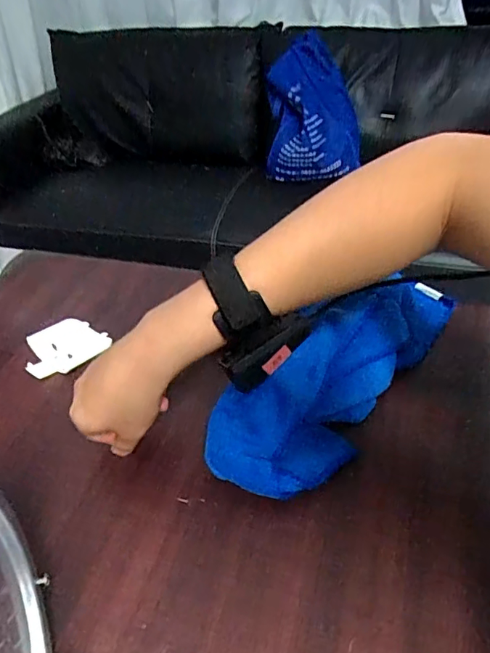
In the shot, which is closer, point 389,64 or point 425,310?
point 425,310

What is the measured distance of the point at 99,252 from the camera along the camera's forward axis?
174.3cm

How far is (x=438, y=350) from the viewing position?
0.49m

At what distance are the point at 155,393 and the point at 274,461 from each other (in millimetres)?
106

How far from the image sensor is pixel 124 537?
0.35 m

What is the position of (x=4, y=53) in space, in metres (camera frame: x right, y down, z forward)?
(-0.953, -1.081, 2.031)

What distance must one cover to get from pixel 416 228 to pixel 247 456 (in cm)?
19.8

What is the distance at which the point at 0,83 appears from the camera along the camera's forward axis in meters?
2.10

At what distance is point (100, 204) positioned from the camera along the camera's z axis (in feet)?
6.77

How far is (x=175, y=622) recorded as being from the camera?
304 millimetres

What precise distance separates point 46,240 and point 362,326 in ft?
4.97

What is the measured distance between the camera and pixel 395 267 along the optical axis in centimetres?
33.4

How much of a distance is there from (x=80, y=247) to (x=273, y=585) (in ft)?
5.19

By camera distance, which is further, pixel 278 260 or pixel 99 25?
pixel 99 25

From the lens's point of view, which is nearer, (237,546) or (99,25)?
(237,546)

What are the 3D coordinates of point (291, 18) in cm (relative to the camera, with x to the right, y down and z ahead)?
(14.9, -97.9, 163.5)

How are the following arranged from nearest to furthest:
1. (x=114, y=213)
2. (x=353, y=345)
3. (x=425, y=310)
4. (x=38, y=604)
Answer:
(x=38, y=604) < (x=353, y=345) < (x=425, y=310) < (x=114, y=213)

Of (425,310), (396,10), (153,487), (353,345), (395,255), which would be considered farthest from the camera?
(396,10)

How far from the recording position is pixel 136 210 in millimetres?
2033

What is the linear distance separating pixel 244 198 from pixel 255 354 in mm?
1557

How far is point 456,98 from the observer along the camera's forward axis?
1.63 metres

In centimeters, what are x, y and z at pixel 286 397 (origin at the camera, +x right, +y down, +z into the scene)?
(3.4, 5.9, 40.5)

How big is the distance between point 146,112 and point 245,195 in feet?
1.44
